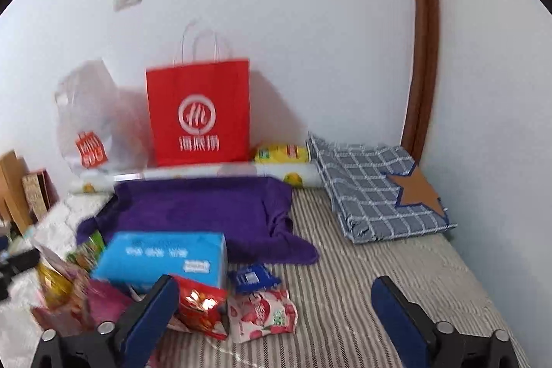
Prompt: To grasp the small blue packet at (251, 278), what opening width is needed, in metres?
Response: Around 0.051 m, I'd say.

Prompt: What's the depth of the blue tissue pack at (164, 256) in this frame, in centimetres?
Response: 23.5 cm from the camera.

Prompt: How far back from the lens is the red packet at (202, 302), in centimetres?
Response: About 19.3 cm.

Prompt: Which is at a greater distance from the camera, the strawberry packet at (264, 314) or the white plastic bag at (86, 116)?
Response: The white plastic bag is farther.

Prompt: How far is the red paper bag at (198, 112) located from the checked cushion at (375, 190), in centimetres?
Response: I get 40.5 cm.

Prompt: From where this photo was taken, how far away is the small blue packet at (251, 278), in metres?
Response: 0.273 m.

